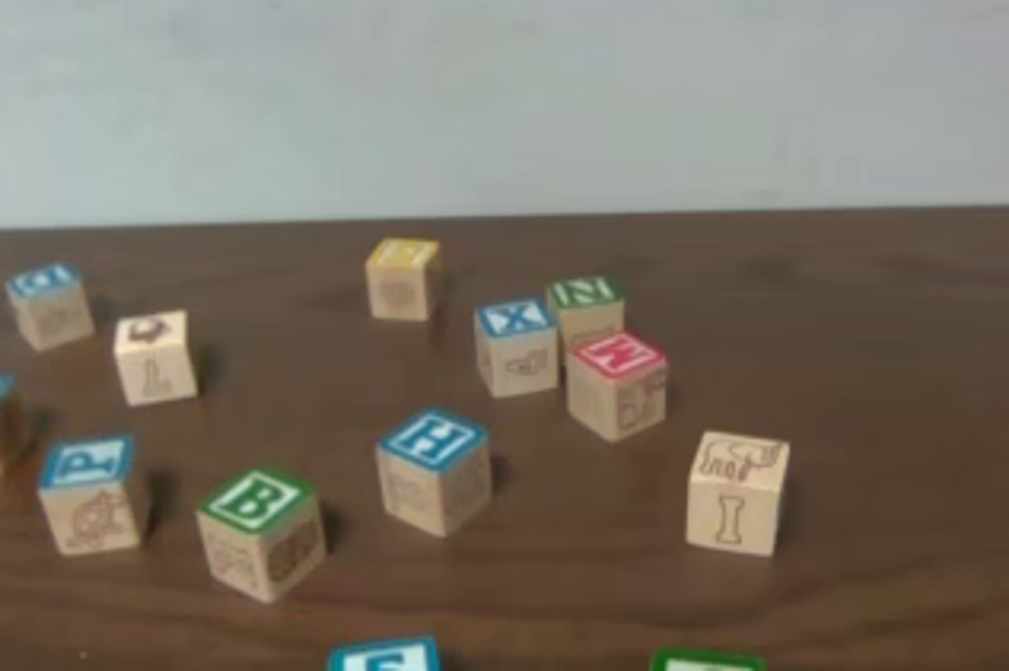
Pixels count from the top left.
Query: If you swept your gaze across the photo from one side edge to the other, which edge, left or right, should you start from to reach the cube at (262, 516) as early as possible?
Result: left
Query: If the wrist turned the camera toward the cube at (262, 516), would it be turning left or right?
Result: left
